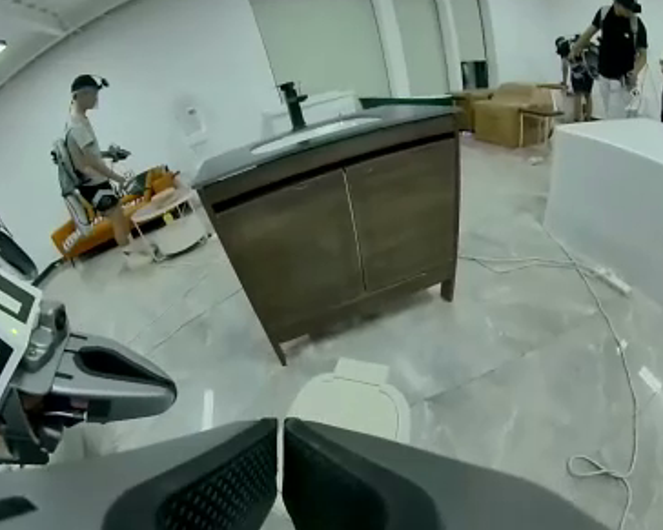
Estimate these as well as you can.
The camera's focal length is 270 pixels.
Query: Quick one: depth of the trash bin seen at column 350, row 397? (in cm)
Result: approximately 47.5 centimetres
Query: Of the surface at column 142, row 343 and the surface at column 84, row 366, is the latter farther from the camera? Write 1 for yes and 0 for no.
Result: 0
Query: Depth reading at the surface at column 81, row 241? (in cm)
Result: approximately 256.7 centimetres
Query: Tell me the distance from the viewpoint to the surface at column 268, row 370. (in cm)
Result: approximately 103.1 centimetres
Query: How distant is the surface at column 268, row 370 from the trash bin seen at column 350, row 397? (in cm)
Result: approximately 65.0 centimetres
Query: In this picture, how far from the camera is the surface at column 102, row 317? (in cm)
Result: approximately 156.4 centimetres
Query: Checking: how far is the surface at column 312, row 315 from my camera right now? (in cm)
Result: approximately 95.8 centimetres
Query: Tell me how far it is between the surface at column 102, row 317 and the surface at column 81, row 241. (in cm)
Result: approximately 185.5 centimetres
